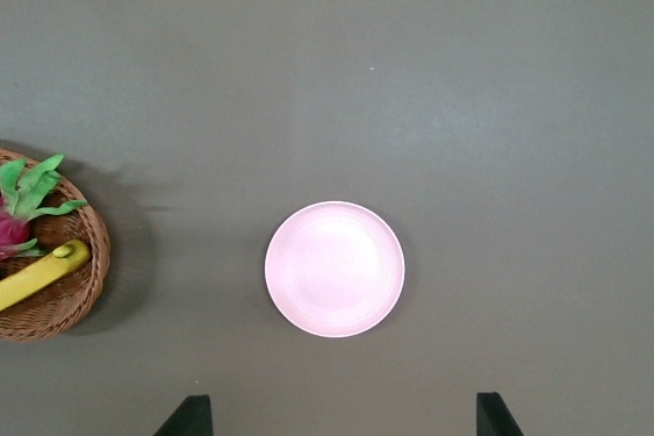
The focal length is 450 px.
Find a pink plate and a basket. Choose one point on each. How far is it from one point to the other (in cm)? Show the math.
Pink plate: at (333, 257), depth ≈ 64.7 cm
Basket: at (52, 309), depth ≈ 62.3 cm
Difference across the image ≈ 39.9 cm
Depth difference = 64.7 - 62.3 = 2.4 cm
Total distance = √(difference across the image² + depth difference²) = √(39.9² + 2.4²) = 40.0 cm
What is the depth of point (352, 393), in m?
0.685
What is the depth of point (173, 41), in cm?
60.5
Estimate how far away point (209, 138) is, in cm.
62.5
